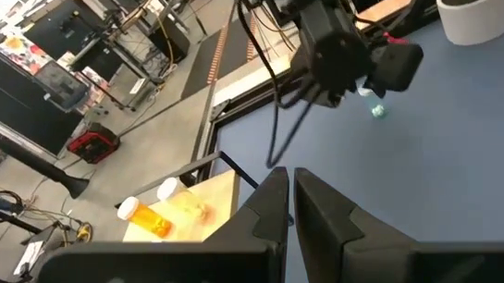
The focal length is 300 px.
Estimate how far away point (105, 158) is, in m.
3.563
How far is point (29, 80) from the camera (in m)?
3.862
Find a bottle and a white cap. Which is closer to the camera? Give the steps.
Bottle: at (374, 102), depth ≈ 50.4 cm
White cap: at (128, 207), depth ≈ 34.7 cm
Comparison: 34.7 < 50.4
Closer: white cap
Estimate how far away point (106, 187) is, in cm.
300.2
